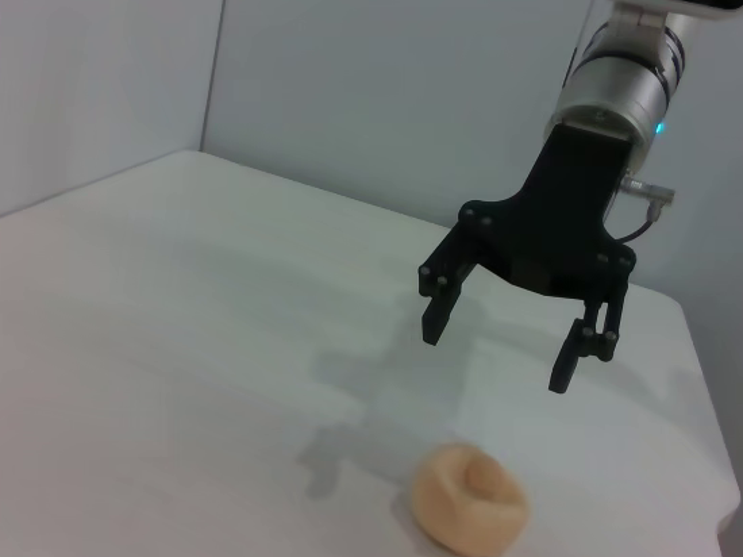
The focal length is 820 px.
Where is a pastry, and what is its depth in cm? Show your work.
Location: (469, 499)
Edges: (419, 464), (515, 539)
Size in pixels = sqrt((515 - 419)^2 + (539 - 464)^2) = 122 px
Actual size ≈ 6.1 cm
Depth = focal length * actual size / size in pixels = 820 * 6.1 / 122 = 41.0 cm
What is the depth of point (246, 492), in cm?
42.9
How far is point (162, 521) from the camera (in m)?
0.40
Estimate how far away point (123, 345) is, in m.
0.53
